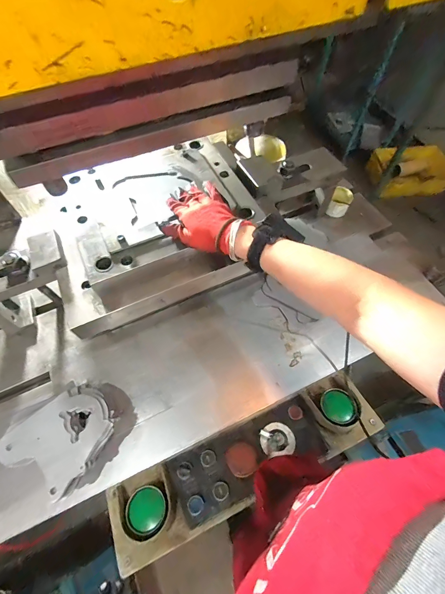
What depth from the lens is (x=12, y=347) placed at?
1.967ft

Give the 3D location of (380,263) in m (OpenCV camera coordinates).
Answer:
(0.415, -0.088, 0.762)

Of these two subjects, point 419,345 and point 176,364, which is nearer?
point 419,345

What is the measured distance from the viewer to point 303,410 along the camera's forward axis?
1.979 feet

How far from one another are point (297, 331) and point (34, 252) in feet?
1.719

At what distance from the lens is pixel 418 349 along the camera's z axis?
0.283 metres

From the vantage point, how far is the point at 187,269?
0.514 m

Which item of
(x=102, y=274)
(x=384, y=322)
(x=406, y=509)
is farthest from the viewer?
(x=102, y=274)

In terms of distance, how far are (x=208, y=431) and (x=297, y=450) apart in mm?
178

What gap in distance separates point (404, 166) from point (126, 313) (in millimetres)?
2054

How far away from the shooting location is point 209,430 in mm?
544

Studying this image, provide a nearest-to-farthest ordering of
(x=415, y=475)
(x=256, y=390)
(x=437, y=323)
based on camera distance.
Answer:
(x=415, y=475)
(x=437, y=323)
(x=256, y=390)

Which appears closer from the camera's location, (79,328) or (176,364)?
(79,328)

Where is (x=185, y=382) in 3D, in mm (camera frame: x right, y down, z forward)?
(-74, 170, 578)

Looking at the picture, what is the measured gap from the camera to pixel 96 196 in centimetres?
53.5

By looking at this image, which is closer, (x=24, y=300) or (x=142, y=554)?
(x=142, y=554)

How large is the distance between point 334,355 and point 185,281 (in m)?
0.329

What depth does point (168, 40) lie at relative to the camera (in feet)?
0.556

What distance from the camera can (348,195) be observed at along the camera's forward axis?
2.527ft

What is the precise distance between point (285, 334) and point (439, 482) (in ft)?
1.360

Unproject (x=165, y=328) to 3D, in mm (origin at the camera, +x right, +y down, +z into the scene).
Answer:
(-121, 67, 620)

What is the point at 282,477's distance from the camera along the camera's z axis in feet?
1.472

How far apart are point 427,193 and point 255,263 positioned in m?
2.106
